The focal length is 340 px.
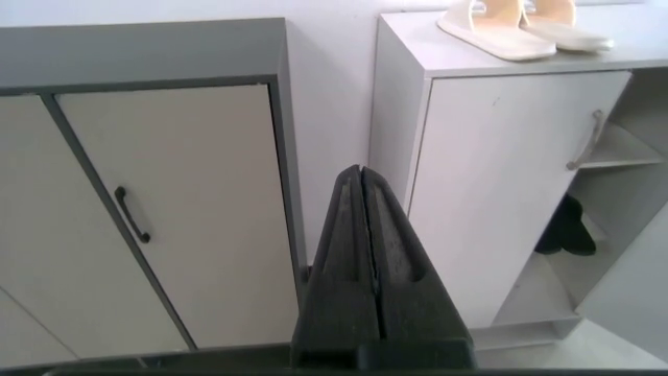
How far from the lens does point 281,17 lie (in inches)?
22.46

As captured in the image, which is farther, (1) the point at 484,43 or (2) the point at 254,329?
(2) the point at 254,329

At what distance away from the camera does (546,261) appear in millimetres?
863

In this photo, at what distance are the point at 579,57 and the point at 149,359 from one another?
94.6cm

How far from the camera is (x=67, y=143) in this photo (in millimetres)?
393

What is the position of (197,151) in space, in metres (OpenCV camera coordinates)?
(-0.165, -0.050, 0.414)

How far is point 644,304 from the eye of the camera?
661 mm

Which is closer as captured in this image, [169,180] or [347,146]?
[169,180]

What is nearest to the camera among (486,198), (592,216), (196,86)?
(196,86)

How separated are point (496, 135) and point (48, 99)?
54.2cm

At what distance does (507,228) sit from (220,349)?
1.993ft

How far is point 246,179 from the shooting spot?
44.3cm

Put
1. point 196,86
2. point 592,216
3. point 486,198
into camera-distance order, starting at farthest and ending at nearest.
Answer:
1. point 592,216
2. point 486,198
3. point 196,86

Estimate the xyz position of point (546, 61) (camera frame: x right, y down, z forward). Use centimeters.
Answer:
(27.8, -17.2, 44.0)

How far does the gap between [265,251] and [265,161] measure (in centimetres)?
16.5

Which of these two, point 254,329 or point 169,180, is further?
point 254,329

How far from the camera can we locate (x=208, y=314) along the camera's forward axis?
0.627 m

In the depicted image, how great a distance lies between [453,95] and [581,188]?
1.744 feet

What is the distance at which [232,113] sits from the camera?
39.2 centimetres

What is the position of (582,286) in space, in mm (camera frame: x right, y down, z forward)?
(555, 209, 748)

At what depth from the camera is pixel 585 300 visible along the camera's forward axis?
741mm

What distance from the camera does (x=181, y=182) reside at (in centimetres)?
43.6

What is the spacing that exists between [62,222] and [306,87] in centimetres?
43.2
